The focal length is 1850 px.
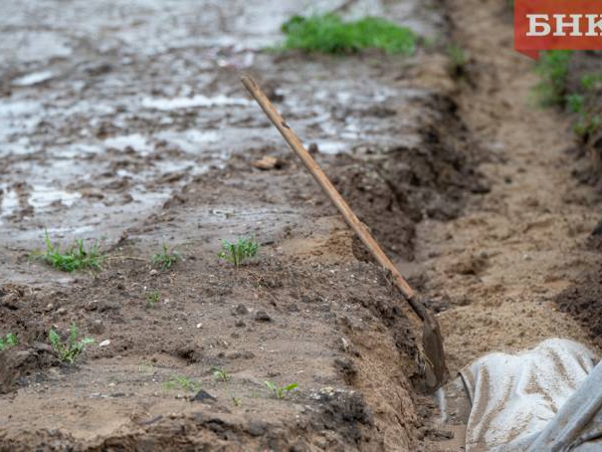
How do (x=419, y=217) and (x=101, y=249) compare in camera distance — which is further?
(x=419, y=217)

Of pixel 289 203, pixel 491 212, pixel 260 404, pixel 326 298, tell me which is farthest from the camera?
pixel 491 212

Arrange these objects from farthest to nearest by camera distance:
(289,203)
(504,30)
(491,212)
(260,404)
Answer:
(504,30), (491,212), (289,203), (260,404)

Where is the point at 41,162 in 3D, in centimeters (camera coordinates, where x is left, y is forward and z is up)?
(190, 1353, 46)

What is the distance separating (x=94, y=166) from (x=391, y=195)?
2.23 meters

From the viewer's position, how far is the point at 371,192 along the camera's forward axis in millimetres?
12379

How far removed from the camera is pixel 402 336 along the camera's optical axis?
30.0ft

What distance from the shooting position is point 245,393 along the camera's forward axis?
6831 millimetres

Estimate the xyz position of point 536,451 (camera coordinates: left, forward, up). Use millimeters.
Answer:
(-871, 6851, -832)

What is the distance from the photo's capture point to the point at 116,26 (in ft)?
72.1

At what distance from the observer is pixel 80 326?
26.4 feet

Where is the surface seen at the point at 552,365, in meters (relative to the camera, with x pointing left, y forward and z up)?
(-1.15, 8.49, -0.64)

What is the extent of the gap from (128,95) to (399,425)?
31.3ft

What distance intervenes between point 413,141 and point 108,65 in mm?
5266

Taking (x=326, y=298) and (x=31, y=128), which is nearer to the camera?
(x=326, y=298)

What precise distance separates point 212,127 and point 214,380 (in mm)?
8064

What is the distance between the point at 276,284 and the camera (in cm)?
891

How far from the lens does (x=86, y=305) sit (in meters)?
8.42

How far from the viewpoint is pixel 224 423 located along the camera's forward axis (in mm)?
6260

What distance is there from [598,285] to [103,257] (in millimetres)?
2750

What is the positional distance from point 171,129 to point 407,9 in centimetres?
886

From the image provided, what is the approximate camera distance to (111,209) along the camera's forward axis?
38.9 feet

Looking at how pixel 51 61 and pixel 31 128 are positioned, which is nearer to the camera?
pixel 31 128
